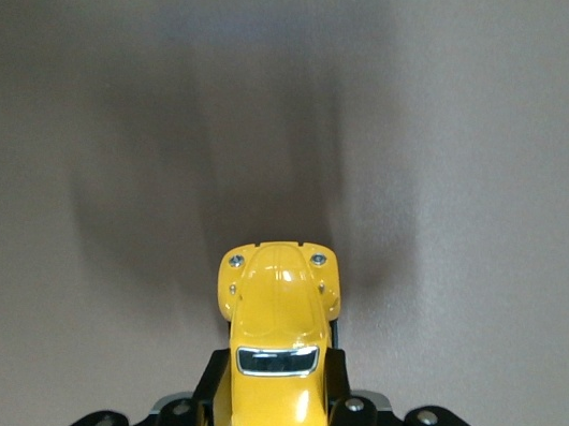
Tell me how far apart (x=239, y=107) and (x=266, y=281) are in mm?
69

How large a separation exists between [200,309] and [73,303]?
5.6cm

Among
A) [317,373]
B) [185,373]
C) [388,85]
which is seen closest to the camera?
[317,373]

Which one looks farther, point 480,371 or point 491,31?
point 480,371

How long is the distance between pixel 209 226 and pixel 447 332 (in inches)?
4.30

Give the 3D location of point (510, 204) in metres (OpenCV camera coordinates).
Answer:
(0.090, -0.003, 0.160)

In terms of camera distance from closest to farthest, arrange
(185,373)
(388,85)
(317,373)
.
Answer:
(317,373)
(388,85)
(185,373)

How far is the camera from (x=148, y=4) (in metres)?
0.159

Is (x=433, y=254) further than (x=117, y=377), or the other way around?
(x=117, y=377)

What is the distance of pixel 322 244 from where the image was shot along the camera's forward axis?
17.0cm

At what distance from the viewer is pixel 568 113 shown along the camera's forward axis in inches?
5.98

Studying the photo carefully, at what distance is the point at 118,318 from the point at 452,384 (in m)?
0.149

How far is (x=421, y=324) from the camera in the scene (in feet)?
0.565

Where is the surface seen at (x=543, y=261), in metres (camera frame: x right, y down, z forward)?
(0.106, 0.020, 0.163)

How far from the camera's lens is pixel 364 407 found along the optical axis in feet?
0.371

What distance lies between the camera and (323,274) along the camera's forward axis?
0.149m

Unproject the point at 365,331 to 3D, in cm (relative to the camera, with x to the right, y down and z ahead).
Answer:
(3.5, 5.0, 17.5)

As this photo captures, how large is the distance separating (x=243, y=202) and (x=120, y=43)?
0.251 feet

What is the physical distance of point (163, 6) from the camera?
15.9 cm

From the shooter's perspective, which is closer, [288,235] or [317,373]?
[317,373]

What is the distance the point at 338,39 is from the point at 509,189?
0.088 m

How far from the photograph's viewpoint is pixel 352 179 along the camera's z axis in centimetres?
16.4

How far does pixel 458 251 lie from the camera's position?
16.5 cm
